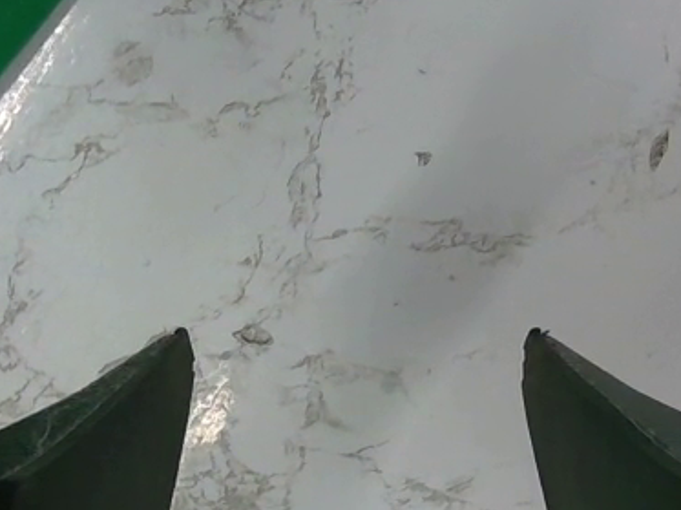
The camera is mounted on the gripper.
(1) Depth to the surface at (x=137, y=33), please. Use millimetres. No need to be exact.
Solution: 222
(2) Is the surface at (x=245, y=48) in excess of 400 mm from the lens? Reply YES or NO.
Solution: NO.
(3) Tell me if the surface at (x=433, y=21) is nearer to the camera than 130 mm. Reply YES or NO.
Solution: NO.
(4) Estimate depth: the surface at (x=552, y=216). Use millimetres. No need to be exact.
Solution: 239
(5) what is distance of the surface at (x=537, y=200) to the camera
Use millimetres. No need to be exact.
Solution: 238
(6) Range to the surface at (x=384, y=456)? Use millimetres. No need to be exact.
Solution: 252
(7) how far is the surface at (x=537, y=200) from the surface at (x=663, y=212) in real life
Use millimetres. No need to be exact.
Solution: 45
